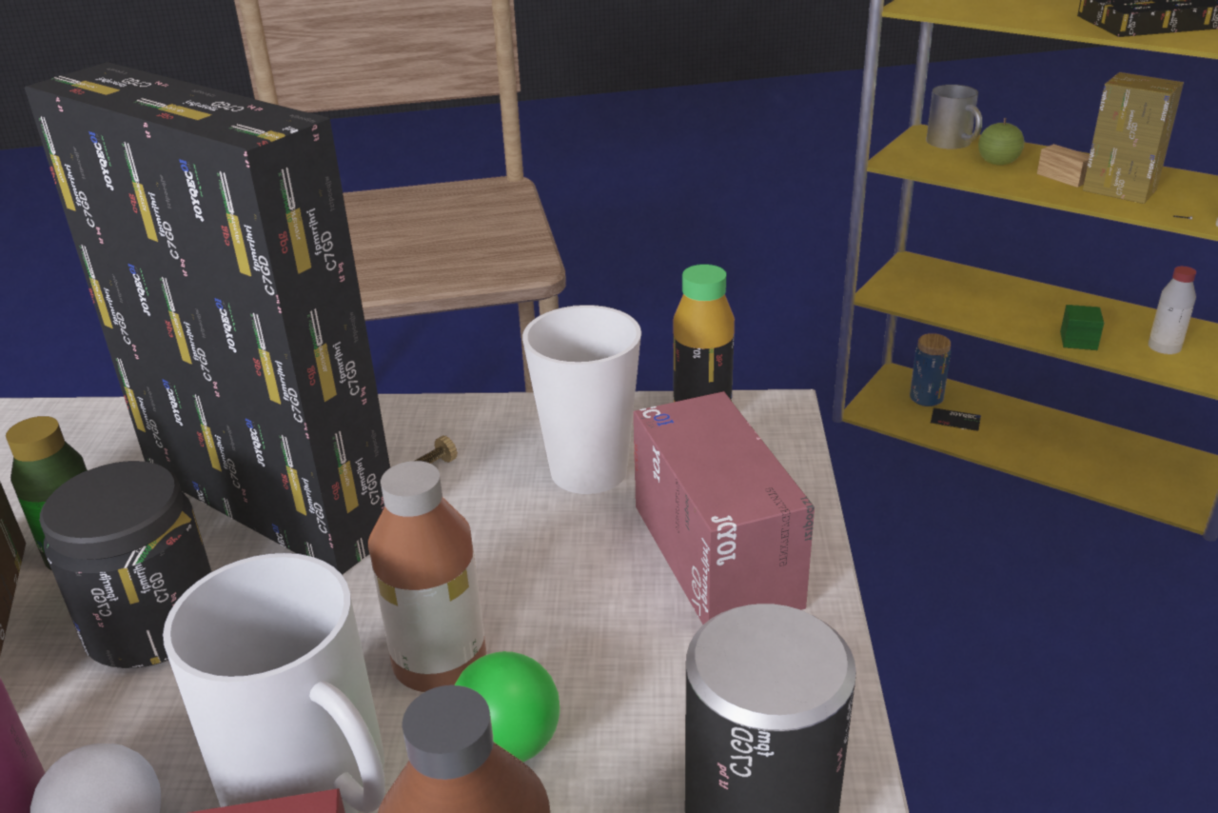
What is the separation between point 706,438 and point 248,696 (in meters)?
0.309

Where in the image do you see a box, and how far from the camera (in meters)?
[721, 506], 0.631 meters

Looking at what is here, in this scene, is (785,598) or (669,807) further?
(785,598)

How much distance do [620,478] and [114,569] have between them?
32.6 cm

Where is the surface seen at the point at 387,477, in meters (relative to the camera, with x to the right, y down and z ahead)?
(-0.114, 0.036, 0.581)

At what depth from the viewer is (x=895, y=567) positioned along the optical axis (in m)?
1.765

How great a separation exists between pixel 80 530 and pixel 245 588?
0.112 meters

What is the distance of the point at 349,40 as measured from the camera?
1.765 meters

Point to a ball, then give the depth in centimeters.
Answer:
[516, 701], 55.5 centimeters

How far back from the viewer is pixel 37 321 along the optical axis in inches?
100.02

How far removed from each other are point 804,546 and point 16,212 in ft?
9.936

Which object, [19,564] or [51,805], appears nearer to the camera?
[51,805]

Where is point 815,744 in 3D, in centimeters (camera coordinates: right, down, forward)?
(8.7, 14.2, 47.6)

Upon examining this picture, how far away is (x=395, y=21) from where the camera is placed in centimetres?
176.3

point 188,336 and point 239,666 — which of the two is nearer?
point 239,666

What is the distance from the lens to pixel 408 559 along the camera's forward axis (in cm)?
57.9

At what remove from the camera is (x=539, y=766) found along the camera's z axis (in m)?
0.584

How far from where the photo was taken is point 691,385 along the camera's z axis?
0.814 metres

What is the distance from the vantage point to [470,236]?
5.736 ft
